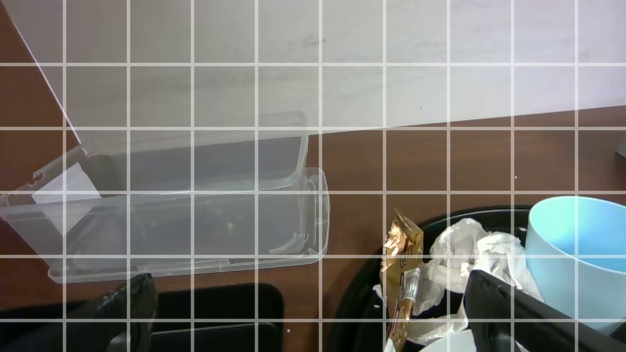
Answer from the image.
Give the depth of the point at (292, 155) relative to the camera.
approx. 0.465m
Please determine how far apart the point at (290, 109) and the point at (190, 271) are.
approx. 0.365m
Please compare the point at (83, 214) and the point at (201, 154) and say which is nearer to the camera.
the point at (83, 214)
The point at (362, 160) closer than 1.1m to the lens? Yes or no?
yes
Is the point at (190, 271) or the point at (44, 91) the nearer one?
the point at (190, 271)
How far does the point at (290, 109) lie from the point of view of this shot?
approx. 0.608m
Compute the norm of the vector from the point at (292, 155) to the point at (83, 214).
approx. 0.259m
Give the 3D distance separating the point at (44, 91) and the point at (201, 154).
approx. 0.399m
